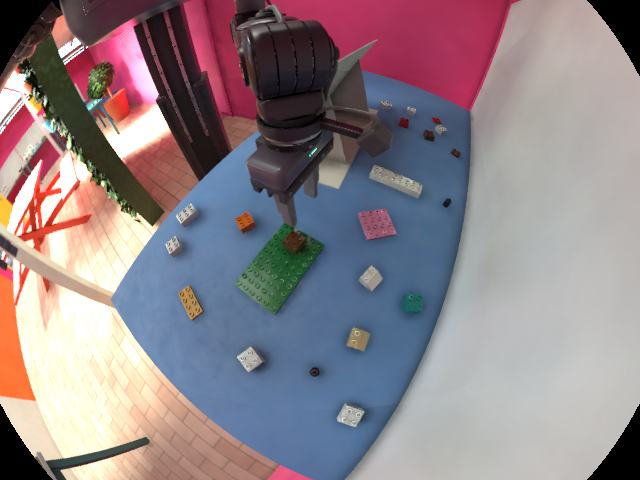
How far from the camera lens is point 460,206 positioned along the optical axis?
467mm

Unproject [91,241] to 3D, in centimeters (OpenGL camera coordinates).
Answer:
(-213.9, -1.4, -121.1)

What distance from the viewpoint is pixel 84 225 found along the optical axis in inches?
51.02

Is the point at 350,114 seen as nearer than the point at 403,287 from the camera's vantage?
No

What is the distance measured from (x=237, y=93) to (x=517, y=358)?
2.31 meters

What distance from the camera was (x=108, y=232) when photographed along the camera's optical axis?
125.4 cm

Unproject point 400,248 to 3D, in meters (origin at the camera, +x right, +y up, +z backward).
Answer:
(0.161, -0.017, -0.413)

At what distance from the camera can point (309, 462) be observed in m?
0.23

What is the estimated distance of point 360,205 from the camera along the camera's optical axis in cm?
46.0

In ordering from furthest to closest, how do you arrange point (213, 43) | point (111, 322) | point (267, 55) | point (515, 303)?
point (213, 43) > point (111, 322) > point (515, 303) > point (267, 55)

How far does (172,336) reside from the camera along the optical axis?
1.058 feet

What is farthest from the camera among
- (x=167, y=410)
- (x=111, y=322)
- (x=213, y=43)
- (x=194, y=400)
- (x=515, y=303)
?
(x=213, y=43)

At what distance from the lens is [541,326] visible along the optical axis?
0.353 feet

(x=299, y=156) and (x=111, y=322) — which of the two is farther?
(x=111, y=322)

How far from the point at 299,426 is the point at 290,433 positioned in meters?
0.02

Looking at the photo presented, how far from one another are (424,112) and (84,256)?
8.907 feet

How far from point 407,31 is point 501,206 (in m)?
1.08

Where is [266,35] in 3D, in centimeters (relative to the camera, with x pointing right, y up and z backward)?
(-3.7, 14.1, -9.9)

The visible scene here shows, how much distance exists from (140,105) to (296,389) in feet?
16.26

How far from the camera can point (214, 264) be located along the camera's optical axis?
0.39 m

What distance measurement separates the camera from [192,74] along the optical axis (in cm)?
40.2

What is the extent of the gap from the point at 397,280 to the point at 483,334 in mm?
201

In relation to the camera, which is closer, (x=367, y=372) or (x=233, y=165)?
(x=367, y=372)
